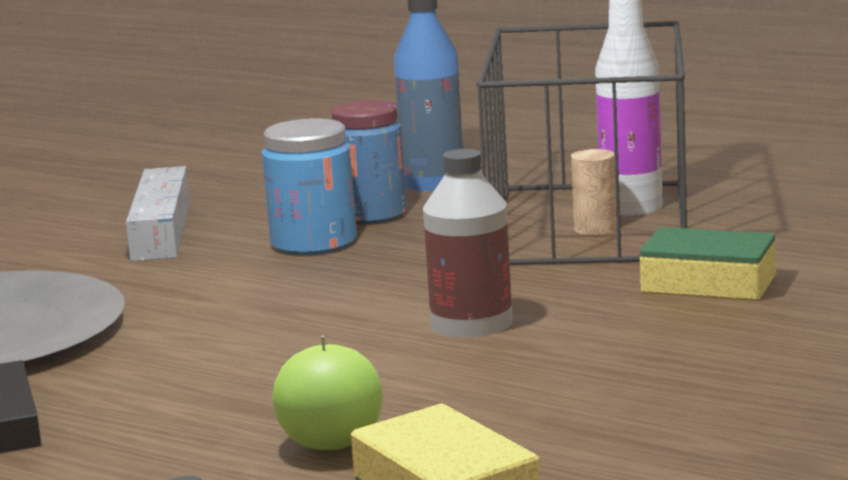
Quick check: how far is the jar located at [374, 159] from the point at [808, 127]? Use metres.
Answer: 0.55
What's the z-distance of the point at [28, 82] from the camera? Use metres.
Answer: 2.53
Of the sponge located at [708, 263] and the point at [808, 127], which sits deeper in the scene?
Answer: point at [808, 127]
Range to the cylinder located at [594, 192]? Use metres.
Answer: 1.71
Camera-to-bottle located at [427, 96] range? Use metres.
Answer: 1.86
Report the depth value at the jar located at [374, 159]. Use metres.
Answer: 1.77
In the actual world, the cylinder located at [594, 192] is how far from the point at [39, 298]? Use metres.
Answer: 0.51
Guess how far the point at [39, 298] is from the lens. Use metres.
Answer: 1.62
